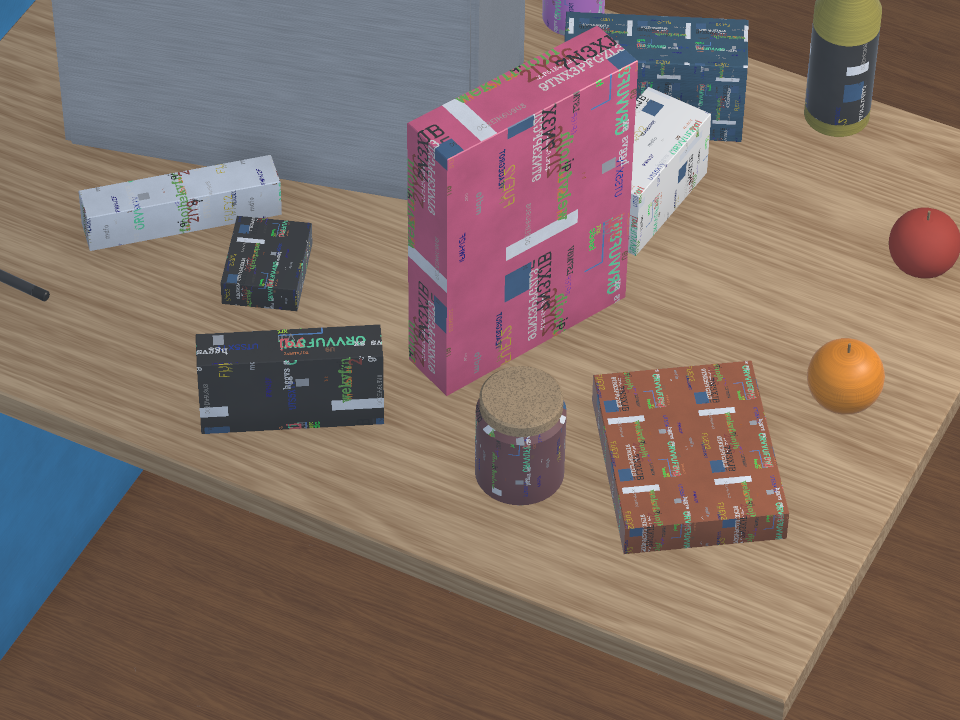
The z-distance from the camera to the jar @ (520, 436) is 10.4 feet.
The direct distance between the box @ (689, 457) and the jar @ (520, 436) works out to 0.5 feet.
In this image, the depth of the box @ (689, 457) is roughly 10.6 feet.
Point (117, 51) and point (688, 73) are 1.7 feet apart.
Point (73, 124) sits 11.5 feet from the camera.
